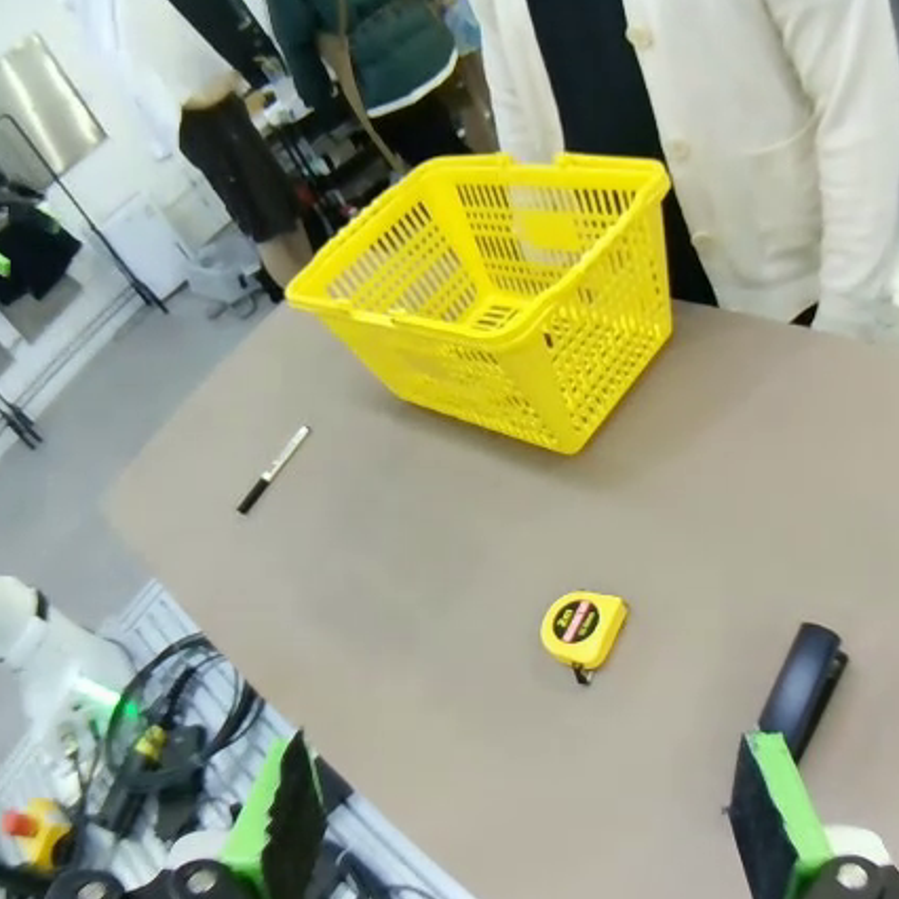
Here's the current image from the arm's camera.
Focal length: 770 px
1. Of the two, the basket and the tape measure, which is closest to the camera?
the tape measure
2. Please compute the straight-line distance between the basket at pixel (x=496, y=288) and the tape measure at pixel (x=581, y=629). [cm]
49.4cm
3. Please work out how wide the tape measure is. [cm]
5.8cm
